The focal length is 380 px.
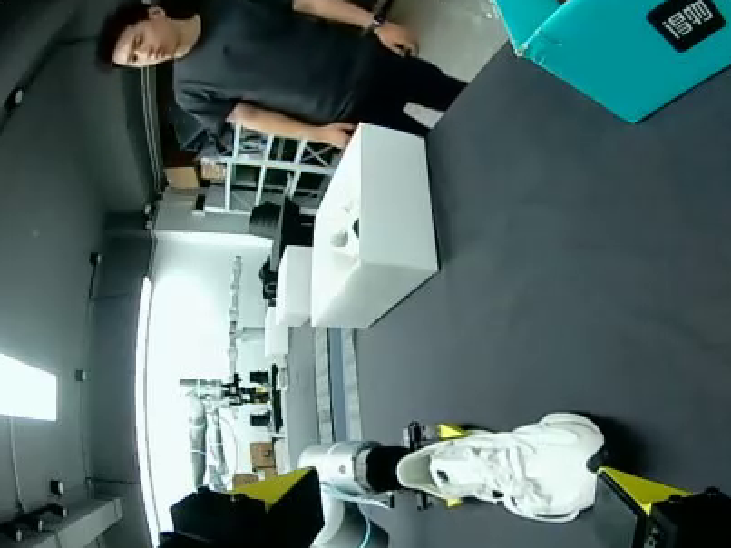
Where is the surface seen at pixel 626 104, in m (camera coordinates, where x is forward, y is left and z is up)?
(0.269, -0.225, 0.172)

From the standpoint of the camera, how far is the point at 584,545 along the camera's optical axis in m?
0.271

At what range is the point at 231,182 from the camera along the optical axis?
190.27 inches

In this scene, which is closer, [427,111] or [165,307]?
[427,111]

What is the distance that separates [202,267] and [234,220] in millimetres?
782

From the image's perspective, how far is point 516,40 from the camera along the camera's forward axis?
0.252m

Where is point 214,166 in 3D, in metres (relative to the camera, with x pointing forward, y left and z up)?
(4.360, 1.908, 1.361)

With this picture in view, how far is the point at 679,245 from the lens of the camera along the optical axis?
0.786 ft

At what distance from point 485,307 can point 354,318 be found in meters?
0.411

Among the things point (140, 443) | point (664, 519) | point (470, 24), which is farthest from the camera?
point (140, 443)

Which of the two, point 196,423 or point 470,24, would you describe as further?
point 470,24

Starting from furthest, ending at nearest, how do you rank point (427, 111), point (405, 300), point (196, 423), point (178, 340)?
point (178, 340)
point (427, 111)
point (196, 423)
point (405, 300)

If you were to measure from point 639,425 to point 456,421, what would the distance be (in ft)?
1.044

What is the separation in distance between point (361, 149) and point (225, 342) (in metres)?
4.492

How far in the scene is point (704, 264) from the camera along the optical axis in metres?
0.214

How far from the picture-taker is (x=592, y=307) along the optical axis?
32.7 cm

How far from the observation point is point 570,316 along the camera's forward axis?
0.354m

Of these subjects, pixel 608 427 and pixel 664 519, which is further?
pixel 608 427

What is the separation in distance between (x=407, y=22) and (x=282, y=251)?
9.194 ft

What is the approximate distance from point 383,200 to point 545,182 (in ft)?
0.969

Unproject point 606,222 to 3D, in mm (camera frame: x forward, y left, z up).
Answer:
(320, -232, 60)

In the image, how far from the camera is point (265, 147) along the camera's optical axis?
3924mm

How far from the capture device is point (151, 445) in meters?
3.952
